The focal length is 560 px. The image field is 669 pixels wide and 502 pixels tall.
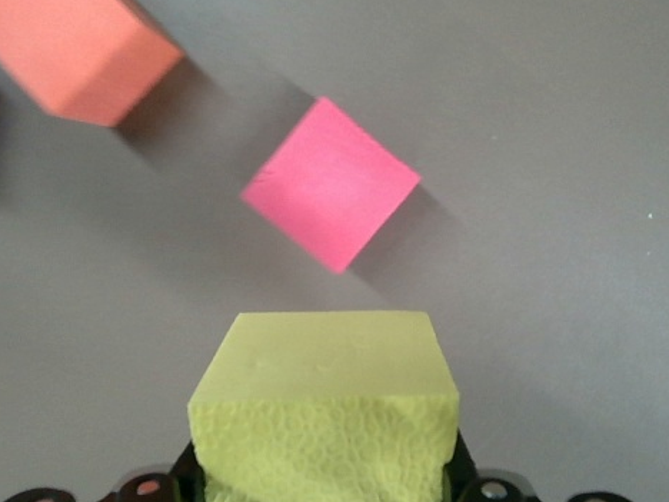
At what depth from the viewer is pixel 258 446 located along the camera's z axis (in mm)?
122

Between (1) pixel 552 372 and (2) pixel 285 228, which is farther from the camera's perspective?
(1) pixel 552 372

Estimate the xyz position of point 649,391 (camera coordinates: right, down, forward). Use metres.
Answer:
(0.191, 0.085, 0.324)

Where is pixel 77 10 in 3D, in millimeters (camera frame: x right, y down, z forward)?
(-117, -110, 258)

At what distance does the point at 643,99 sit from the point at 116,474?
390 mm

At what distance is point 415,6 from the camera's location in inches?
11.95

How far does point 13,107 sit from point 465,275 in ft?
0.917

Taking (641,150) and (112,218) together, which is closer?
(641,150)

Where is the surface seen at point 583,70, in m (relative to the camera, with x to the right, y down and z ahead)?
(0.140, -0.101, 0.301)

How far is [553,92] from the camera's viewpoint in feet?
0.998

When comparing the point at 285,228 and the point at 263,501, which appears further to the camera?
the point at 285,228

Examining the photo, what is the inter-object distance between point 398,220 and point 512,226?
2.62 inches

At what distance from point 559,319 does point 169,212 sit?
0.239 m

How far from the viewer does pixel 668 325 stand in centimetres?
31.8

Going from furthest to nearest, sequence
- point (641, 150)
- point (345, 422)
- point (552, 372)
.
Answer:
point (552, 372), point (641, 150), point (345, 422)

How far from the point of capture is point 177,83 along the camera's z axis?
1.047ft

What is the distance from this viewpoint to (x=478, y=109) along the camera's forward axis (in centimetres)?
30.9

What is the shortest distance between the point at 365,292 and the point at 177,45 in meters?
0.177

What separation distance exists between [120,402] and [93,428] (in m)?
0.025

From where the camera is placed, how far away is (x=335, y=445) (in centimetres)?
12.2

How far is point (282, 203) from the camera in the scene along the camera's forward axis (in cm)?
26.5

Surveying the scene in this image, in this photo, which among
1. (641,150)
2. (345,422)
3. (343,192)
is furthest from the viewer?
(641,150)

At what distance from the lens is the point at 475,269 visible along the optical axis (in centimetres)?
32.2
